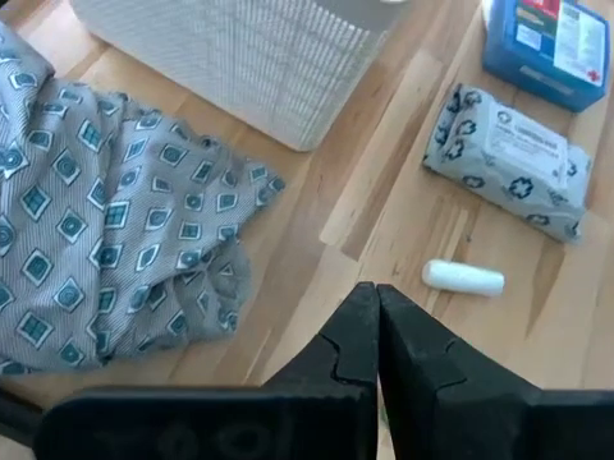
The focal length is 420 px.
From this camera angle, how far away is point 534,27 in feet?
1.580

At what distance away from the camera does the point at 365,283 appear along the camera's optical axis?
0.107 meters

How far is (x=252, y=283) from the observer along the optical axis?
373 mm

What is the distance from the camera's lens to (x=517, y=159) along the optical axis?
41.3 cm

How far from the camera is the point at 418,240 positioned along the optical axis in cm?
41.5

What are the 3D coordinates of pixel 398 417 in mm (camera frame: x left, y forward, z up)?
(-18, 79, -37)

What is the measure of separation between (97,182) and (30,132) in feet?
0.153

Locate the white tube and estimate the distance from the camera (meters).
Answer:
(463, 277), 0.387 meters

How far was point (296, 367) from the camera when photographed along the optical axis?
0.064 metres

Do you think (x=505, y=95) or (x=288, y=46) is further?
(x=505, y=95)

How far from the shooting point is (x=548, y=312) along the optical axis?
0.418 m

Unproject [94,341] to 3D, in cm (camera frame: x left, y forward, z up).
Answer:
(13.6, 27.6, -7.2)

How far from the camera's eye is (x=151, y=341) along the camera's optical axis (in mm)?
294

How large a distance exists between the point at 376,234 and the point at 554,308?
211mm

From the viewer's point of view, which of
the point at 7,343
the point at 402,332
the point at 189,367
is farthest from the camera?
the point at 189,367

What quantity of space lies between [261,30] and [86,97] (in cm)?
14.1

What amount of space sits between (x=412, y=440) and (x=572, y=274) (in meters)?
0.462

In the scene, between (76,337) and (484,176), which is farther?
(484,176)
